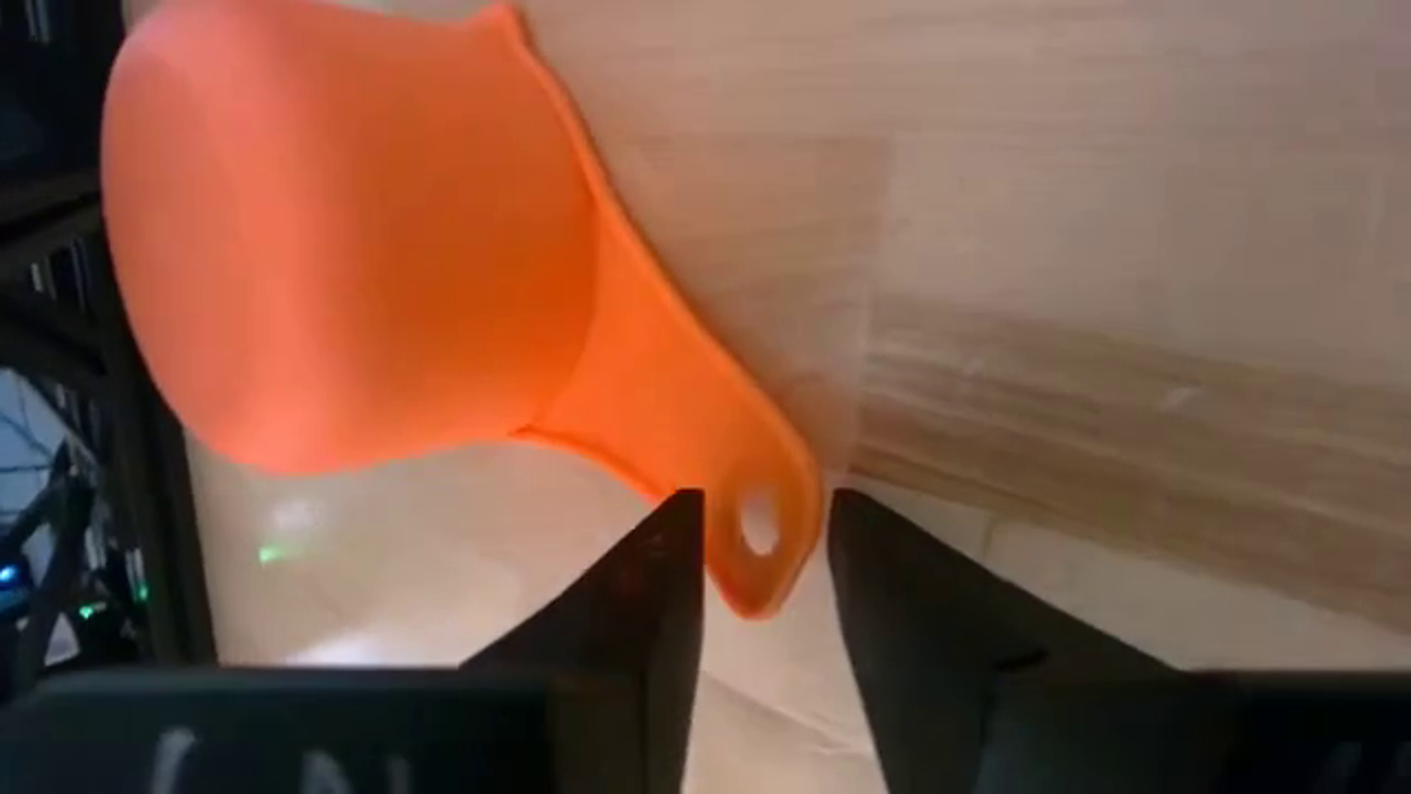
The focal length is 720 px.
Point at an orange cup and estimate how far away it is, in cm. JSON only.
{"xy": [400, 296], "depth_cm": 9.5}
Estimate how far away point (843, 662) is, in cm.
10.0
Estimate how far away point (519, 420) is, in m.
0.123
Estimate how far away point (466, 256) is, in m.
0.100
